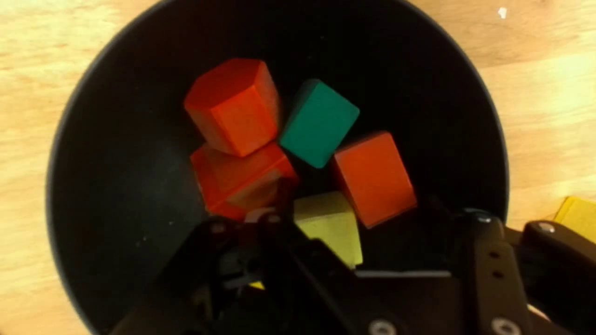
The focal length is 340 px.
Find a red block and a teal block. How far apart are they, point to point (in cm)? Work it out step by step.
Red block: at (233, 97), depth ≈ 13.7 cm
Teal block: at (323, 115), depth ≈ 15.1 cm
Difference across the image ≈ 3.8 cm
Depth difference = 15.1 - 13.7 = 1.4 cm
Total distance = √(difference across the image² + depth difference²) = √(3.8² + 1.4²) = 4.0 cm
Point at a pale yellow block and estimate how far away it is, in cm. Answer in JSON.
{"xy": [576, 215], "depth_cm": 20.8}
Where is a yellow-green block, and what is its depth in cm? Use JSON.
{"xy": [323, 212], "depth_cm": 15.6}
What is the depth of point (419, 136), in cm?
16.8
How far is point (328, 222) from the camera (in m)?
0.152
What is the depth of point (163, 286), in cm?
8.8
